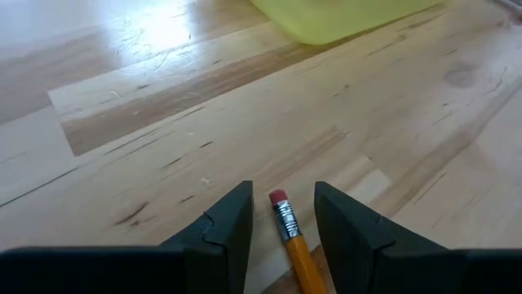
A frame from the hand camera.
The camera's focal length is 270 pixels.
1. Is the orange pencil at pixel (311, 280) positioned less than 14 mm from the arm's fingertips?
No
